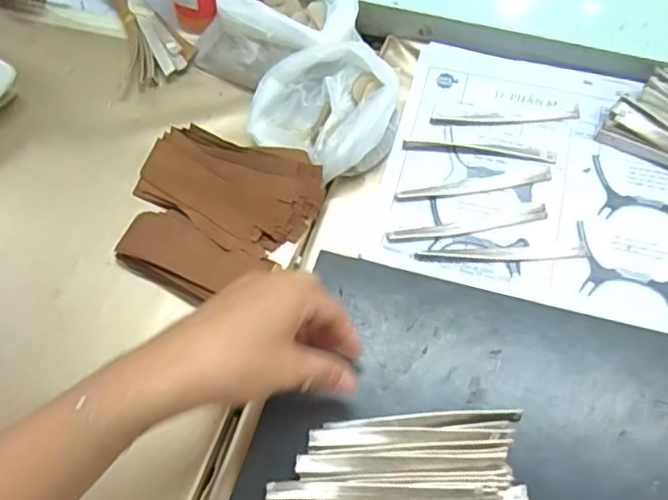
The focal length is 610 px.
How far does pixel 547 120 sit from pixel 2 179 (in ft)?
1.48

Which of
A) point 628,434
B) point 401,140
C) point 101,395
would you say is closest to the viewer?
point 101,395

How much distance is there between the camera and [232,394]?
300mm

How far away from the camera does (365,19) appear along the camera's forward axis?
0.54 meters

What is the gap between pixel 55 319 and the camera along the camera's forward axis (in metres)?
0.44

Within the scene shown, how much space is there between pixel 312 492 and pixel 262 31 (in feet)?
1.14

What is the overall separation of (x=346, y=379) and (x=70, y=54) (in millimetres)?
404

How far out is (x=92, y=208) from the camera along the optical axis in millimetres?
480

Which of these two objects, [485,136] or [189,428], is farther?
[485,136]

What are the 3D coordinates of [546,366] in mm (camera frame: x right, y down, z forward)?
(136, 75, 394)

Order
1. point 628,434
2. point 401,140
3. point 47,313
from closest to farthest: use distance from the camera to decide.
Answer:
point 628,434, point 47,313, point 401,140

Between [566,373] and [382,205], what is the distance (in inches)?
7.09

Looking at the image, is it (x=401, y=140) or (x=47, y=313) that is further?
(x=401, y=140)

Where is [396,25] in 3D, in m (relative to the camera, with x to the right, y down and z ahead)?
(0.056, -0.202, 0.551)

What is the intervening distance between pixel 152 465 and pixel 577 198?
357mm

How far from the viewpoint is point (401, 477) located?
359mm

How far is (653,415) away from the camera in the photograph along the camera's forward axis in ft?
1.23

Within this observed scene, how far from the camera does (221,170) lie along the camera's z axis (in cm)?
46.4

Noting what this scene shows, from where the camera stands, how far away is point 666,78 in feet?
1.56

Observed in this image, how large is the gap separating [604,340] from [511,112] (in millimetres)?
207

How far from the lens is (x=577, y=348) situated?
399 mm

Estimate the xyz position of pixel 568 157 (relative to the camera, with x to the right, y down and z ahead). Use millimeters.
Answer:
(186, -74, 484)

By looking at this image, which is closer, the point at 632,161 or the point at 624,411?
the point at 624,411
